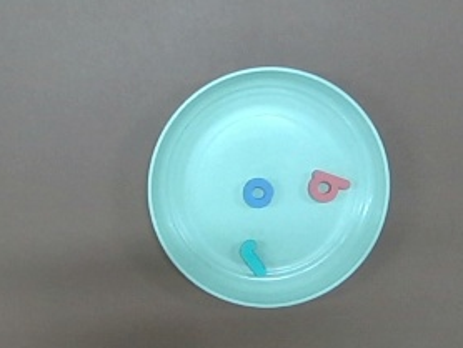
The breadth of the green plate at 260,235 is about 196 mm.
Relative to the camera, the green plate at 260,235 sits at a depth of 552 mm.
